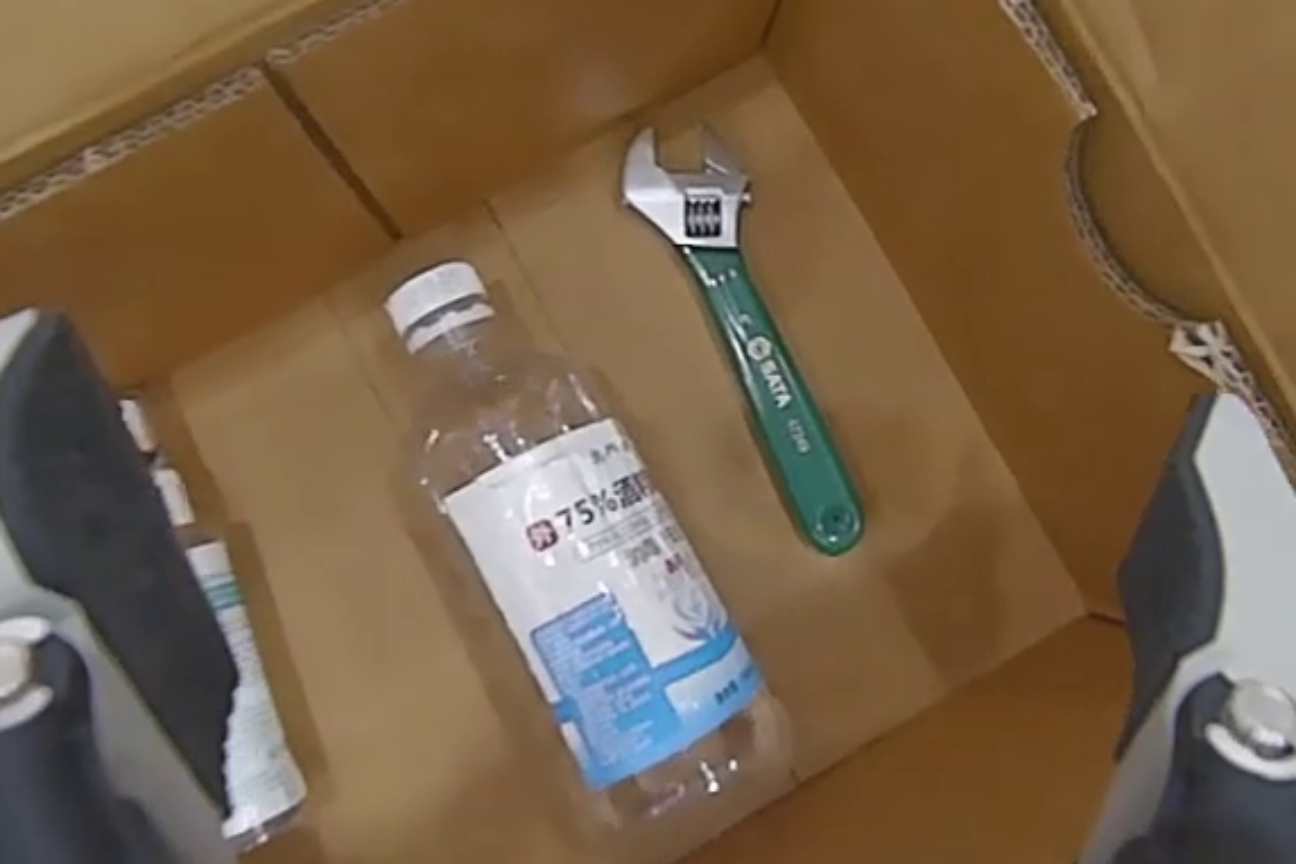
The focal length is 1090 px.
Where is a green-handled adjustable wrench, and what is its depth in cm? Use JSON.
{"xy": [697, 211], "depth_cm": 30.2}
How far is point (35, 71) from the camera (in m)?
0.17
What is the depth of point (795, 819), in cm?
28.2
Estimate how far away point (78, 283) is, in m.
0.22
